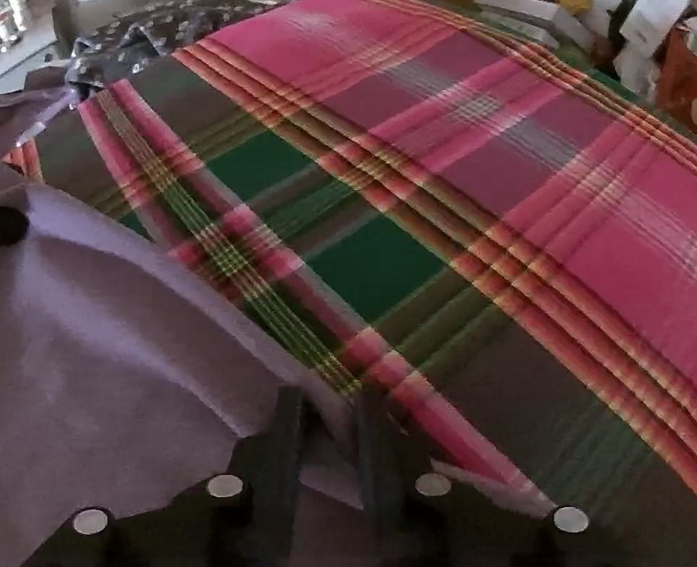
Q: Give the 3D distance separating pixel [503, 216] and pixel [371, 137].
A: approximately 7.1 centimeters
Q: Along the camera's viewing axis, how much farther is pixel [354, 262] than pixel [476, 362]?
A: approximately 2.4 centimeters
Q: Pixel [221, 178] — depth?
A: approximately 18.9 centimeters
